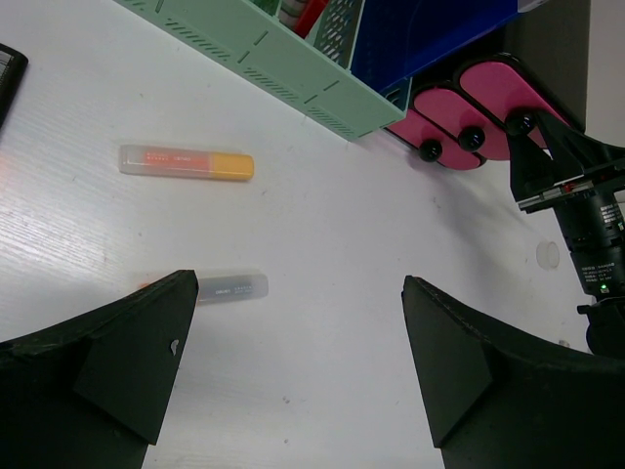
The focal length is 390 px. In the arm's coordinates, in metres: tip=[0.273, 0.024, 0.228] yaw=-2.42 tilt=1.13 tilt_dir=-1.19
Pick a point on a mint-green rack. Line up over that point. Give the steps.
Mint-green rack: pixel (241, 34)
Spot straight below the gripper: (158, 285)
Gap right in the picture: about 0.040 m
Gap up in the picture: about 0.217 m
Picture right, in the arm's axes = (cos(yaw), sin(yaw)) = (cos(-2.42), sin(-2.42)) = (-0.751, -0.661)
Picture up, in the arm's axes = (-sin(yaw), cos(yaw)) = (0.661, -0.751)
Move = gap right * picture right + gap up * picture up = 0.040 * (-0.751, -0.661) + 0.217 * (0.661, -0.751) = (0.113, -0.189) m
Goal = tip + move = (0.273, 0.024) + (0.113, -0.189) = (0.386, -0.165) m
Distance to move = sqrt(0.113^2 + (-0.189)^2) = 0.220 m
Lined up before the move (within 0.02 m)? 0.220 >= 0.02, so no
